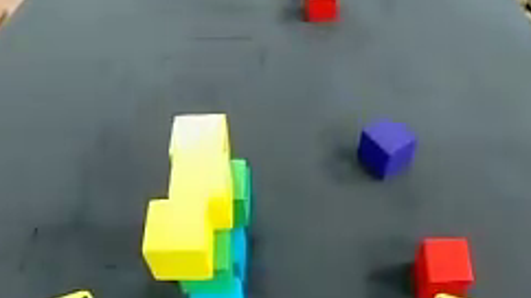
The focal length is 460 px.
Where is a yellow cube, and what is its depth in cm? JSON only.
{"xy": [178, 242], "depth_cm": 21.1}
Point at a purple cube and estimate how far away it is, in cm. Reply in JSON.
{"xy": [387, 143], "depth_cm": 33.2}
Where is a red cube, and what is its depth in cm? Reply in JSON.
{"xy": [446, 259], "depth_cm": 26.3}
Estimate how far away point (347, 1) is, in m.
0.536
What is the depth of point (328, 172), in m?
0.354
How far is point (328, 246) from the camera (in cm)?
30.8
